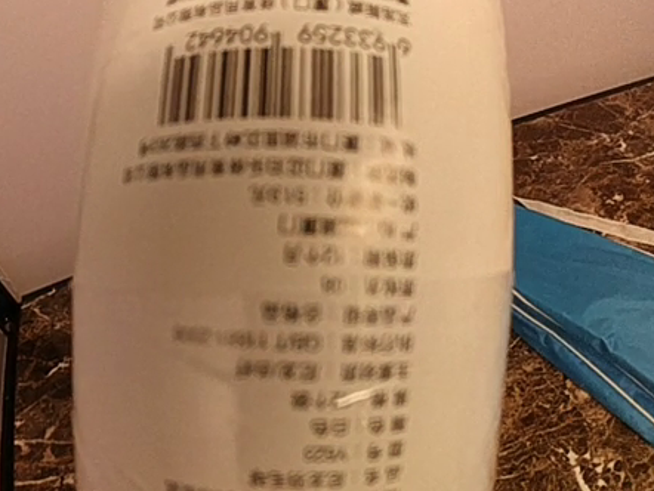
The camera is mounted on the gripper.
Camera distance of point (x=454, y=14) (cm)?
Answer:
5.3
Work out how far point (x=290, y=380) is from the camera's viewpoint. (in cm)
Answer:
4.5
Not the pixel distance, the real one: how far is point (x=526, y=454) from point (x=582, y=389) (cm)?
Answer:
7.2
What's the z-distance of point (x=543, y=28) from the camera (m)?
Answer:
0.575
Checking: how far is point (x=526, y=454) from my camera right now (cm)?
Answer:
32.3
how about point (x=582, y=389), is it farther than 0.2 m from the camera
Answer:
yes
